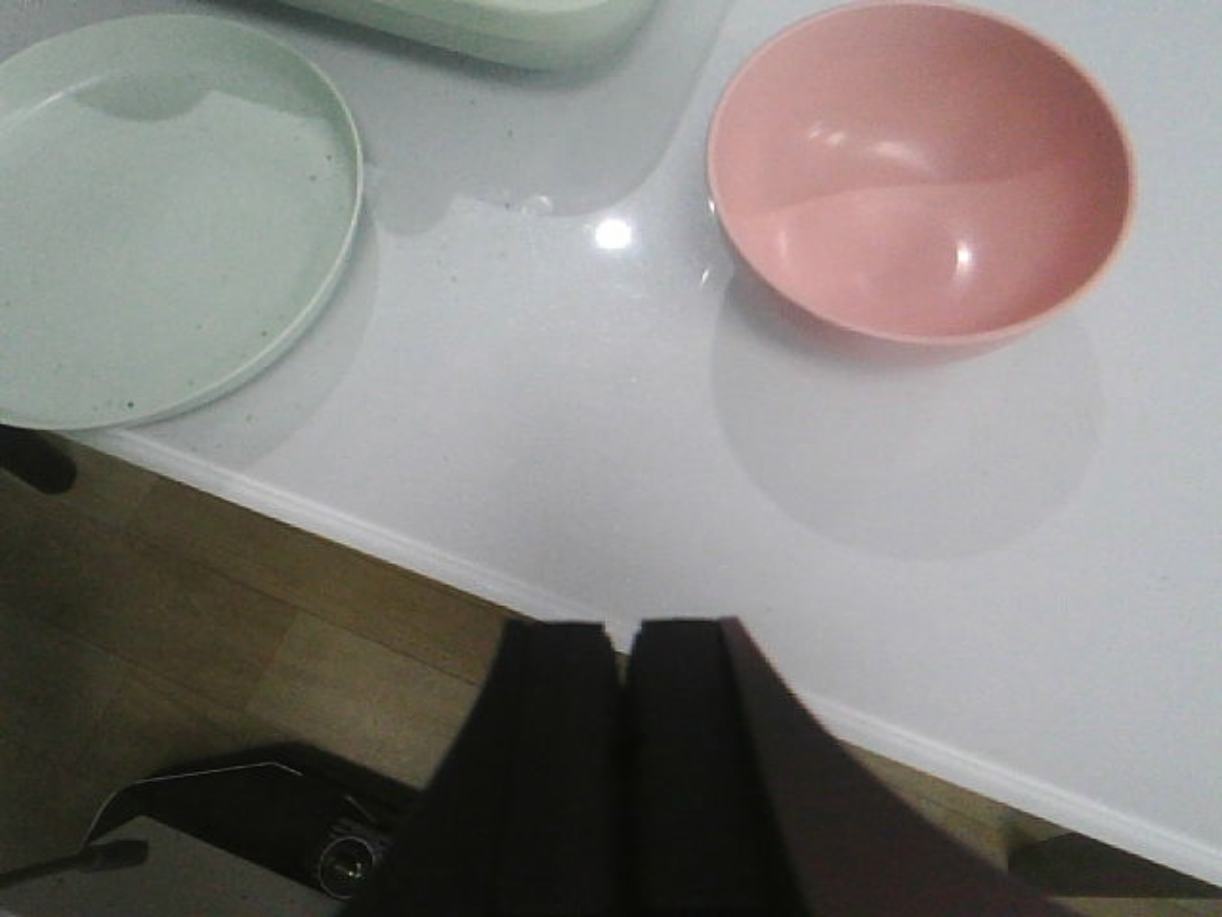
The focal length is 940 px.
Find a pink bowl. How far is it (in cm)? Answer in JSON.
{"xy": [923, 172], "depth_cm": 35.0}
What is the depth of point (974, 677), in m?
0.30
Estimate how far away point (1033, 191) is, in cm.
31.8
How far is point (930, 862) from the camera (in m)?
0.07
